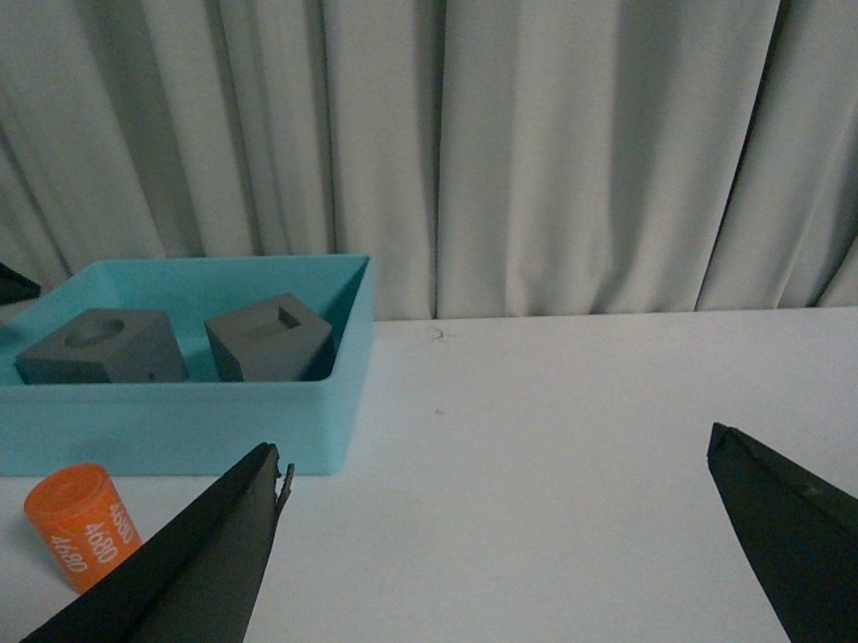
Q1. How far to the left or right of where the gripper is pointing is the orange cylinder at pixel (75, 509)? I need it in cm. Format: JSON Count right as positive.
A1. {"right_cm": -22.6}

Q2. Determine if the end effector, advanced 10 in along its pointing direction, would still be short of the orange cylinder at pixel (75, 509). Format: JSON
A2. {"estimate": false}

